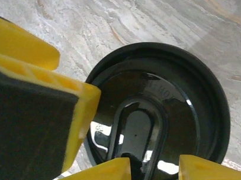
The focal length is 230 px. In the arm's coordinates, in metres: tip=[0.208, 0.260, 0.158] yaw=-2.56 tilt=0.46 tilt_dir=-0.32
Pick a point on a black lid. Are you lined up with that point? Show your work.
Black lid: pixel (157, 115)
Spot straight below the gripper: (166, 150)
Offset right in the picture ≈ -0.003 m
Offset up in the picture ≈ 0.017 m
Picture right, in the arm's axes = (cos(yaw), sin(yaw)) = (cos(-2.56), sin(-2.56)) = (-0.836, -0.549)
Picture up, in the arm's axes = (-sin(yaw), cos(yaw)) = (0.549, -0.836)
Move = offset right × picture right + offset up × picture up = -0.003 × (-0.836, -0.549) + 0.017 × (0.549, -0.836) = (0.012, -0.013) m
Target = tip + move = (0.208, 0.260) + (0.012, -0.013) = (0.220, 0.247) m
Distance to move = √(0.012² + (-0.013)²) = 0.018 m
Lined up (within 0.02 m)? 0.018 < 0.02, so yes
